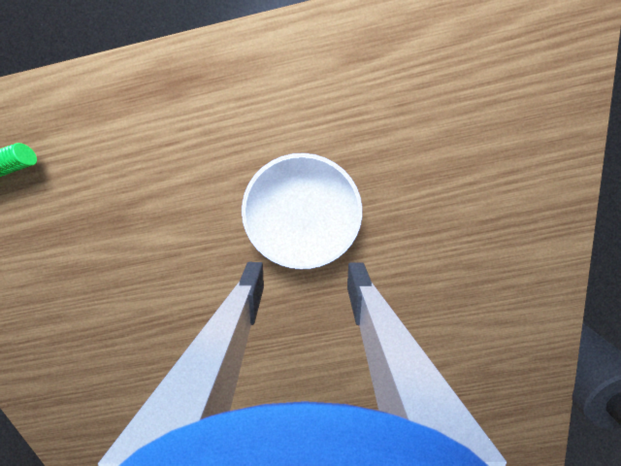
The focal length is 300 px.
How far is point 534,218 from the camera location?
0.296m

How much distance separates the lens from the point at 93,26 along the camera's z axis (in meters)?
0.933

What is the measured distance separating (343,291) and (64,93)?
0.309 m

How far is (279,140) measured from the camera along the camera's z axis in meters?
0.268

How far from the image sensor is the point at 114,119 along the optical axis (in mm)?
261

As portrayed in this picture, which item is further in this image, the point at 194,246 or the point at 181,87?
the point at 194,246

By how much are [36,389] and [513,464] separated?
0.634 meters

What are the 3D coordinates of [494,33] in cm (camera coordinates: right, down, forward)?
(14.7, -15.9, 24.1)

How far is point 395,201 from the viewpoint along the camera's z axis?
11.37 inches

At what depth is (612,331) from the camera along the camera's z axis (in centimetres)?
135.3

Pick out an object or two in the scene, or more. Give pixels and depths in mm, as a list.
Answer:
- bowl (302, 211): 287 mm

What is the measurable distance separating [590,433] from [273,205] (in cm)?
225.5

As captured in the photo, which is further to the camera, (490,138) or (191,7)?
(191,7)

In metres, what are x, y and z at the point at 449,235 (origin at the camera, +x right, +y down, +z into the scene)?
(0.139, 0.002, 0.302)

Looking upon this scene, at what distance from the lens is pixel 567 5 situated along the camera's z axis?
9.26 inches

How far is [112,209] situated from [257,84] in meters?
0.181

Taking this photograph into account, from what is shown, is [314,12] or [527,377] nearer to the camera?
[314,12]

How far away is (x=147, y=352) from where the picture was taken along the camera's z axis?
349 millimetres
